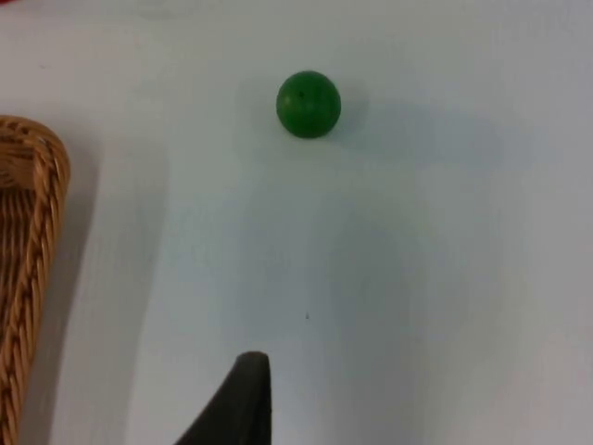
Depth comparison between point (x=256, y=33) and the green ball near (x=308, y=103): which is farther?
point (x=256, y=33)
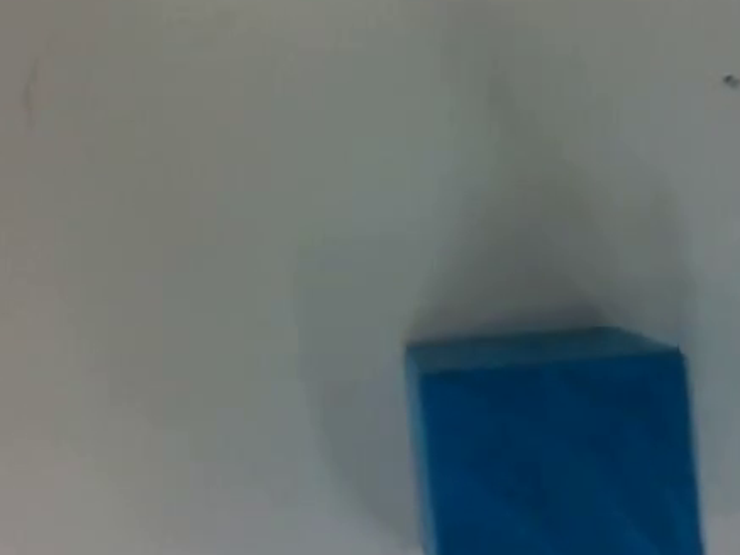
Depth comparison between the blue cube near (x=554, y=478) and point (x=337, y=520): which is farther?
point (x=337, y=520)
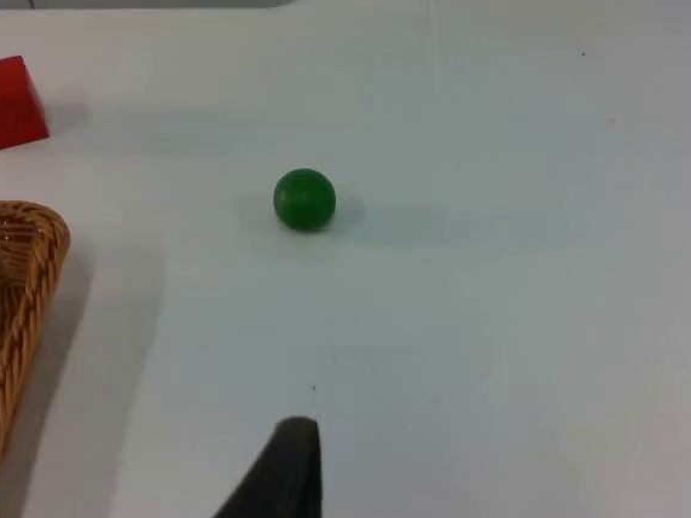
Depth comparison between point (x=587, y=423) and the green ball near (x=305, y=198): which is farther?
the green ball near (x=305, y=198)
